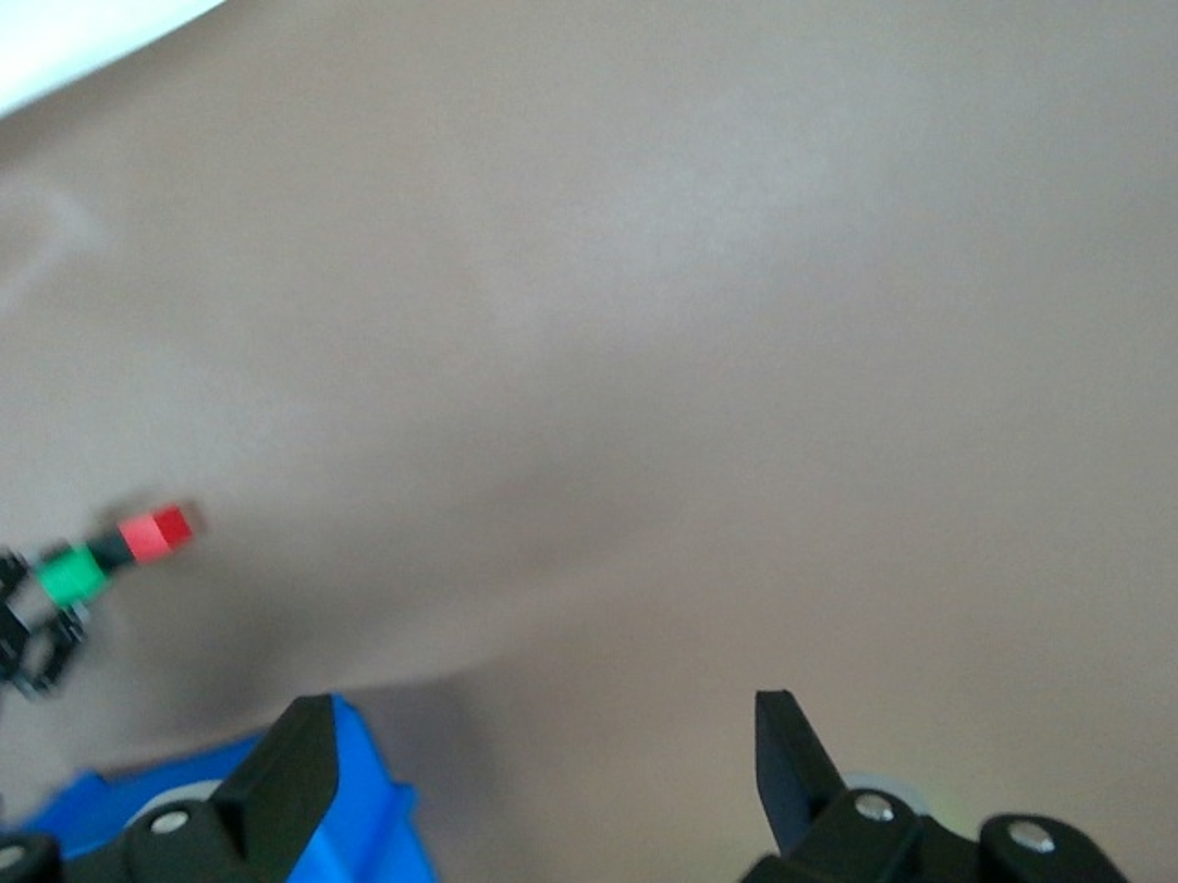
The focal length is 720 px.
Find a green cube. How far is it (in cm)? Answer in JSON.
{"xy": [70, 578], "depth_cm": 60.6}
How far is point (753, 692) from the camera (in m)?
0.683
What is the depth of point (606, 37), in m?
0.565
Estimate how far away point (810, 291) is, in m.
0.600
